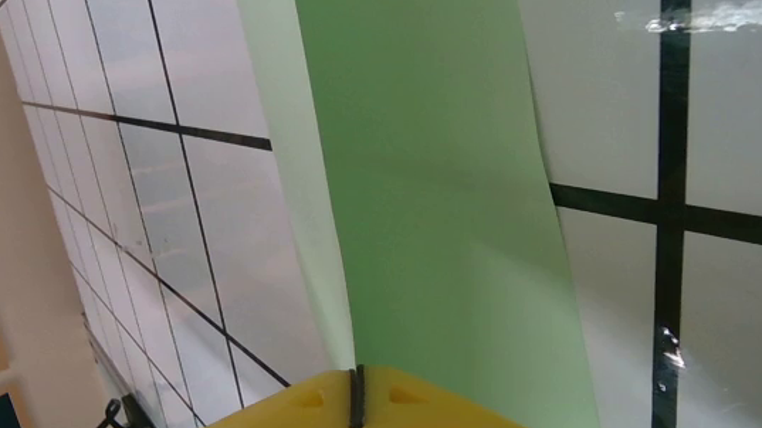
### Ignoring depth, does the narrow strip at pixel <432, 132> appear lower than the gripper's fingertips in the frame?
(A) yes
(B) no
(B)

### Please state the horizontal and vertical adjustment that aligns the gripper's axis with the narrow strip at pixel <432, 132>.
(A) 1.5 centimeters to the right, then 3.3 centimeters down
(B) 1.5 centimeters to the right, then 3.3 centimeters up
(B)

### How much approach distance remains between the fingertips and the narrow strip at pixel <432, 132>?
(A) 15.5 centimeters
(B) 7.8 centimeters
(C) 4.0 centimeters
(C)

